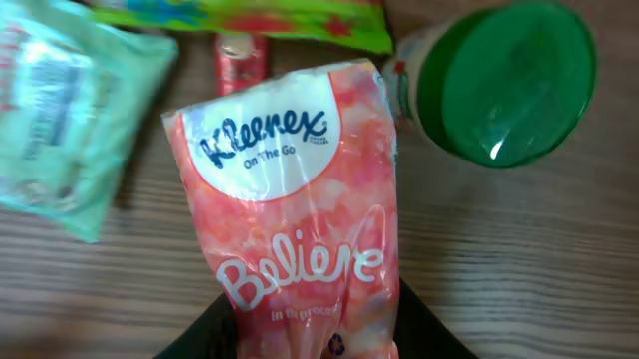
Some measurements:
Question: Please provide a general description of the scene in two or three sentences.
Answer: A pink and red tissue packet is held in front of the camera, with dark gripper tips visible at the bottom edge of the view. Behind it, on a brown wooden surface, are a container with a green lid, a shiny light teal packet and a bright green wrapper. The background objects appear somewhat blurred.

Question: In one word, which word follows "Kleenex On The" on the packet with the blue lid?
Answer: Go (the packet has no blue lid; the lettering is blue)

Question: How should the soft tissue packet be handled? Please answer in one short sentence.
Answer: It should be gripped gently so that the soft packet is not crushed or torn.

Question: how far between the point at (322, 210) and the green-lidded jar @ (499, 85)
Answer in mm. No need to be exact. Number only.
Answer: 103

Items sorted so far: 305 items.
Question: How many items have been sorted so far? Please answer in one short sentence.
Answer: So far, 305 items have been sorted.

